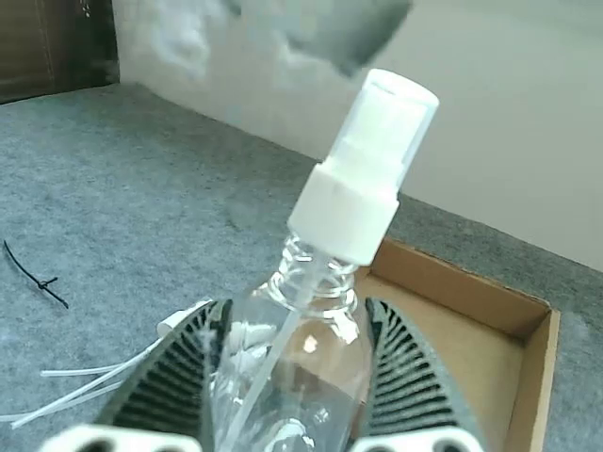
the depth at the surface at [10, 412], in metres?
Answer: 0.238 metres.
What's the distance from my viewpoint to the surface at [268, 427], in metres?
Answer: That's 0.109 metres.
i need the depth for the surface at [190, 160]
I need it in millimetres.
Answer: Depth: 515 millimetres.
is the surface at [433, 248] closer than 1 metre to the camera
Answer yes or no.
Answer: yes
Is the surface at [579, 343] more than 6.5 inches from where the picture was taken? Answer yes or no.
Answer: yes
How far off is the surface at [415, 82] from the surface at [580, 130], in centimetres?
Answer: Approximately 16.2 centimetres.
